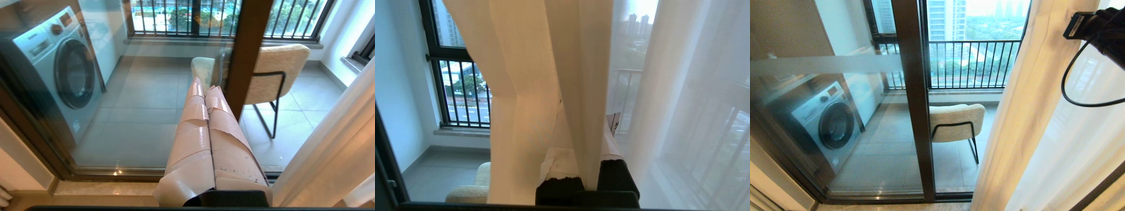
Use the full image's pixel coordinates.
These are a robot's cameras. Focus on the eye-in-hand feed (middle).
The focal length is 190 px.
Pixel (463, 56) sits 1.72 m from the camera.
